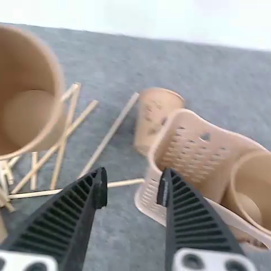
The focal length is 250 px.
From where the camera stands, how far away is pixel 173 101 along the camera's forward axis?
365 mm

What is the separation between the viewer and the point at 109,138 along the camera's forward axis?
0.400 meters

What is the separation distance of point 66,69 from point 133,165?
0.219 m

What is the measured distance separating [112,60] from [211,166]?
28.4 cm

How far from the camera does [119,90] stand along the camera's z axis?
448 mm

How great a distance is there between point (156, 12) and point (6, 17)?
292 millimetres

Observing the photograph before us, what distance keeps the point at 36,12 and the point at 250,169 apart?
46.4cm

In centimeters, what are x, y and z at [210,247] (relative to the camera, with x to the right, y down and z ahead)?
(2.4, 3.6, 8.2)

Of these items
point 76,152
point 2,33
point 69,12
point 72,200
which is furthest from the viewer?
point 69,12

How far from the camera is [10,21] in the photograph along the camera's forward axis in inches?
19.76

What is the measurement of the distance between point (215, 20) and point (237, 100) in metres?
0.155

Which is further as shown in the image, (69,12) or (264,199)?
(69,12)

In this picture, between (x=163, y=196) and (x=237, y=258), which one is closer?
(x=237, y=258)

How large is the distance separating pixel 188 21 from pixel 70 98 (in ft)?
0.866

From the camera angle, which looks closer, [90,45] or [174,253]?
[174,253]

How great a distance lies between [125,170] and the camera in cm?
37.8

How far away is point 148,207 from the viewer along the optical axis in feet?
1.092

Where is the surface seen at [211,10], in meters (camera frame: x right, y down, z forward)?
(0.136, -0.224, 0.464)

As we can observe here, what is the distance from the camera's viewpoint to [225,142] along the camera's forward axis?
0.257 meters

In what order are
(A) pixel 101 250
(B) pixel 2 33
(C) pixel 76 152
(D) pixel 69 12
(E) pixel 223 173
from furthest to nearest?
1. (D) pixel 69 12
2. (C) pixel 76 152
3. (A) pixel 101 250
4. (E) pixel 223 173
5. (B) pixel 2 33

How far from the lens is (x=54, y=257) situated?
0.255 ft

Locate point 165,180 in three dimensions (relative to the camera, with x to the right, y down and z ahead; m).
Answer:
(0.014, 0.022, 0.124)

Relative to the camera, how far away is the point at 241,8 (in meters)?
0.459
